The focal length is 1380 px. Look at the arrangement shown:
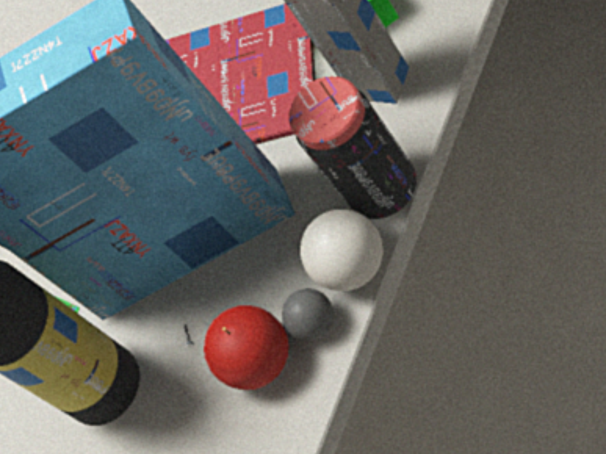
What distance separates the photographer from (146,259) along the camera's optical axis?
1180mm

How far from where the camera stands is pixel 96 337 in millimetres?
1135

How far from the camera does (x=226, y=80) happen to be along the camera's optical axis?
1287 millimetres

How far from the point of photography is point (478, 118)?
88.32 inches

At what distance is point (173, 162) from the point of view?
108.8cm

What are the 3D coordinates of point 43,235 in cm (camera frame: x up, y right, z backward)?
(-0.7, -21.0, -110.7)

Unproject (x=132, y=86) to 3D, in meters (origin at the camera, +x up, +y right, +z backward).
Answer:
(0.102, -0.124, -1.004)

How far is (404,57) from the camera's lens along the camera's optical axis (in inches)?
48.44

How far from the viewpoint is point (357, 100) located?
1.06m

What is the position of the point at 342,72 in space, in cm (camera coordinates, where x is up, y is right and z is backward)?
(13.2, 3.3, -118.8)

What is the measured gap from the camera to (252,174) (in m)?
1.14

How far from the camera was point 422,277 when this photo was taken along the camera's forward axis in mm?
2157
